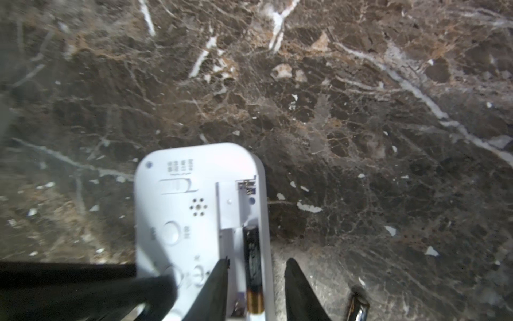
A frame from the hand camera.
To extend this photo's scene beyond the alarm at (179, 211), continuing away from the gripper, should I add canvas on the right or left edge?
Answer: Left
In the camera image, if the gripper moves a little to the right, is it moving toward or away from the alarm at (179, 211)?
Answer: Away from
